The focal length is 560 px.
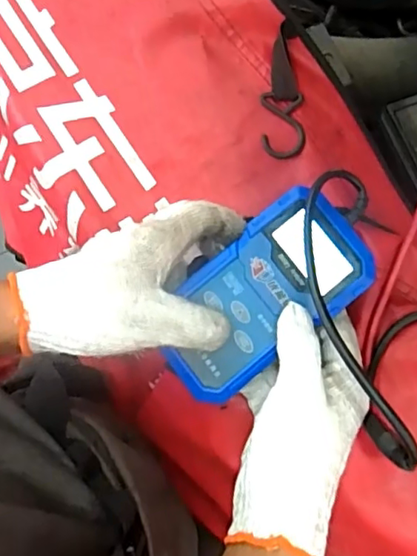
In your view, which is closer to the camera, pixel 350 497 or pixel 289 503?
pixel 289 503

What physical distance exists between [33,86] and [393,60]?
0.367 m

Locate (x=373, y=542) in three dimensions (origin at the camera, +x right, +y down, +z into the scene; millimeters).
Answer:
(110, 166, 398)

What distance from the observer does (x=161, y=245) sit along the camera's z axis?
361 mm

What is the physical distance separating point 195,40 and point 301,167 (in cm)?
13.8

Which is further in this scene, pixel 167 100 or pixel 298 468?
pixel 167 100

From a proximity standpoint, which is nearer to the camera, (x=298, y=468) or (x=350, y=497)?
(x=298, y=468)

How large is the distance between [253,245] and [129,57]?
0.674 feet

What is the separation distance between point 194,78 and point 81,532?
31.8 centimetres

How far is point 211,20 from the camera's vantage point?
43.0 centimetres

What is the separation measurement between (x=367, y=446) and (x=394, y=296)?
0.102 metres

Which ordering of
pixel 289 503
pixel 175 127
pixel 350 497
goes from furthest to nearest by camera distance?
pixel 175 127
pixel 350 497
pixel 289 503

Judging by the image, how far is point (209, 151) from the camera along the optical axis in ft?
1.422

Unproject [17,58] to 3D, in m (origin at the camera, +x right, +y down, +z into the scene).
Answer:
(-0.163, -0.189, 0.474)

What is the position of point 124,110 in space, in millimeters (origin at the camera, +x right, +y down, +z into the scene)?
(-70, -141, 462)

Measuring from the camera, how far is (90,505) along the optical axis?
0.394 metres

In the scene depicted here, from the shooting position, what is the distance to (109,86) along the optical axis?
0.465m

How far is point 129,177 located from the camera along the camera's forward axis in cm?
45.6

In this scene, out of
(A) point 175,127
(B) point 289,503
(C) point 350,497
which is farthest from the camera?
(A) point 175,127

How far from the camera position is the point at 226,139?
1.405 ft

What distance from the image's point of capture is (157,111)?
1.483ft

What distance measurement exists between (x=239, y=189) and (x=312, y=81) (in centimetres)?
10.7

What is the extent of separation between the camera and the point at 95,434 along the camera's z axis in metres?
0.459
